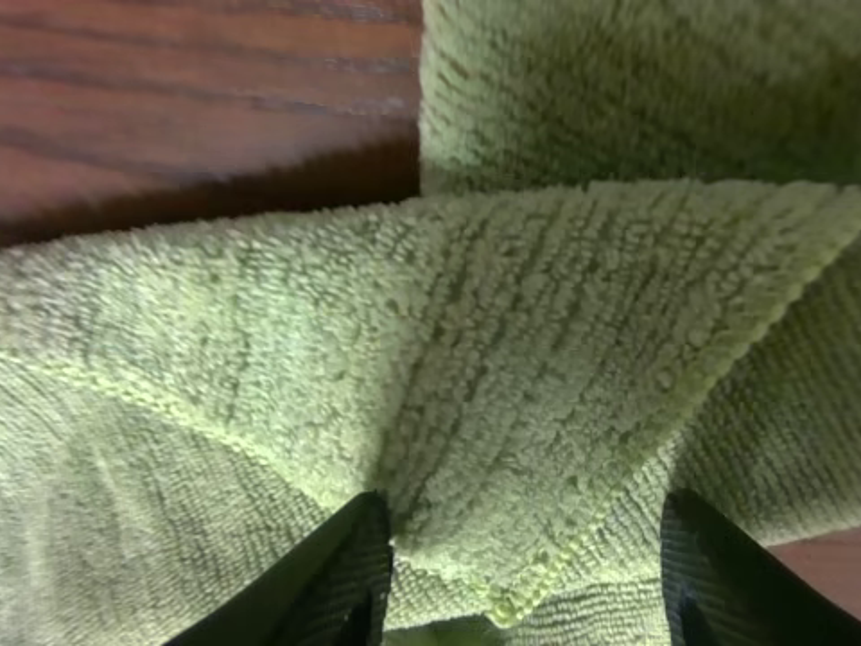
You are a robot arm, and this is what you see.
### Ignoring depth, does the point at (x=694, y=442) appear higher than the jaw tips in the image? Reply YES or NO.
YES

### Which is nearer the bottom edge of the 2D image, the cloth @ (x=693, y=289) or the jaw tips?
the jaw tips

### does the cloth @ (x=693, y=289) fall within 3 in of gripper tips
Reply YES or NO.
YES

